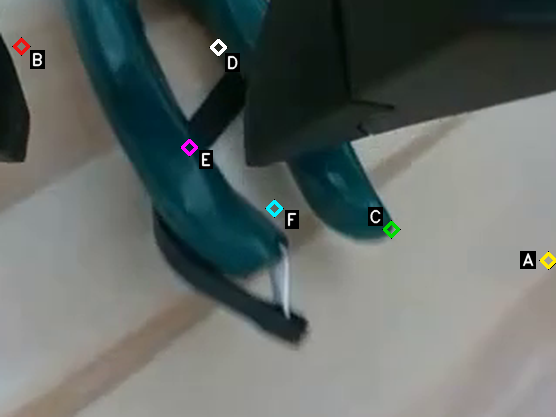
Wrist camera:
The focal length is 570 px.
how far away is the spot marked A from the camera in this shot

6.1 in

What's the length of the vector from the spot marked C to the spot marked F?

1.0 in

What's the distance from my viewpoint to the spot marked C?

5.2 in

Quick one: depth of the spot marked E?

4.0 in

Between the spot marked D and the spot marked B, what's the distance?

1.8 in

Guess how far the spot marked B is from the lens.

4.8 in

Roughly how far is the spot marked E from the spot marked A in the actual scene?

4.1 in

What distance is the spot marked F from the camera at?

5.2 in

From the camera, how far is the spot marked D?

5.5 in

